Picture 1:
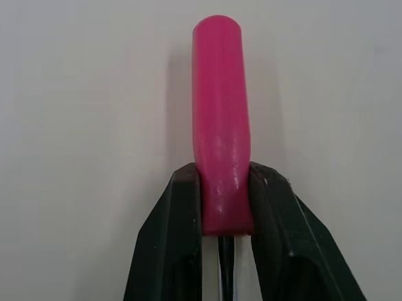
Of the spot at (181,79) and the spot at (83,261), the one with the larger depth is the spot at (181,79).
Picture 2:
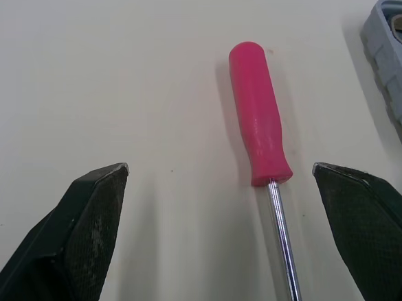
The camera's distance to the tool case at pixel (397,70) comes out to 6.3 in.
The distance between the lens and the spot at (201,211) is 5.3 in.
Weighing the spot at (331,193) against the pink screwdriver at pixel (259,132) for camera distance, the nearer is the spot at (331,193).
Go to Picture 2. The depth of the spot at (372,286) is 2.8 in.
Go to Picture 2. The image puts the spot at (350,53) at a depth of 7.4 in.
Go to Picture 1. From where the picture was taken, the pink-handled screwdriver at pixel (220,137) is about 3.5 in away.
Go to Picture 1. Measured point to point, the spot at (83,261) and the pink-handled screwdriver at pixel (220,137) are 2.5 in apart.
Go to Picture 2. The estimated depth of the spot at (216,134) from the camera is 6.0 in.
